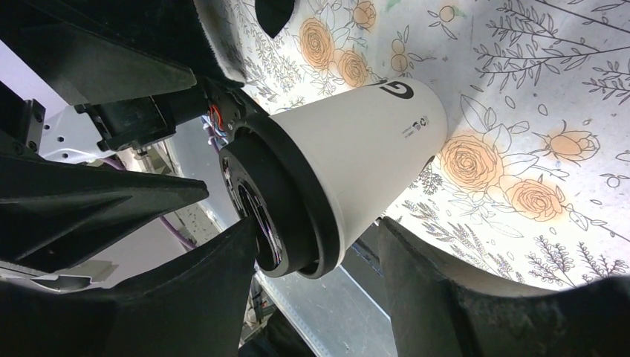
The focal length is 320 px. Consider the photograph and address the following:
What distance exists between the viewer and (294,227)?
0.433ft

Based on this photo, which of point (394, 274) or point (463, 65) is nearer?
point (394, 274)

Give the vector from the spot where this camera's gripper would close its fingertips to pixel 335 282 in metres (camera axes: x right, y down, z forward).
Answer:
(0.025, 0.121, 0.298)

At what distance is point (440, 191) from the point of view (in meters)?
0.232

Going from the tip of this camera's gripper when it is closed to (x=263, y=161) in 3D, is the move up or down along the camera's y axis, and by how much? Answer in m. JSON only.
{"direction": "up", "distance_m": 0.027}

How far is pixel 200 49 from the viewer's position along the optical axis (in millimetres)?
318

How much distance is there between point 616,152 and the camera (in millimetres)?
144

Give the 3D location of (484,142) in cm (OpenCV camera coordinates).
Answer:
(9.8, -2.3, 18.9)

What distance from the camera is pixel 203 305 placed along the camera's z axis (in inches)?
3.23

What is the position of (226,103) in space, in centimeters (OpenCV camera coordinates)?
(-12.0, -10.4, 42.0)

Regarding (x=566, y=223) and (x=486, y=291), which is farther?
(x=566, y=223)

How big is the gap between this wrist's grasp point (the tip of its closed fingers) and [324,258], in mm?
18

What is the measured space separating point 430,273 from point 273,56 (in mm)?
278

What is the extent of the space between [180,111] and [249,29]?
0.539 feet

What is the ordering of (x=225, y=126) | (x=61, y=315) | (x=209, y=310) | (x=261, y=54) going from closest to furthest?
(x=61, y=315), (x=209, y=310), (x=261, y=54), (x=225, y=126)

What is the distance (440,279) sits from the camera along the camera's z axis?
0.252 ft

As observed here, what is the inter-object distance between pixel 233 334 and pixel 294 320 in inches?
26.73

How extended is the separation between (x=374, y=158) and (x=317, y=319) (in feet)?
1.701

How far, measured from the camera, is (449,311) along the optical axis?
2.64 inches

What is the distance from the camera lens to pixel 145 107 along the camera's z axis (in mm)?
375

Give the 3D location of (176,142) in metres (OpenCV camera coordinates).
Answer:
(-0.352, -0.099, 0.796)

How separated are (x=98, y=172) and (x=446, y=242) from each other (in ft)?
0.759

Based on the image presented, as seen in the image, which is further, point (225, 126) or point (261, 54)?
point (225, 126)

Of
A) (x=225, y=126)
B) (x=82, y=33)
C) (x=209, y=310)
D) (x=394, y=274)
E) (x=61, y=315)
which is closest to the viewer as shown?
(x=61, y=315)

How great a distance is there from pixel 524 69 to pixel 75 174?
0.669ft

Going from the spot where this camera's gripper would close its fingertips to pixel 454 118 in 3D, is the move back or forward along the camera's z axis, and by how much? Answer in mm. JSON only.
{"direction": "forward", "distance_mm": 47}

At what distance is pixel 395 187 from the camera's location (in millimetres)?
164
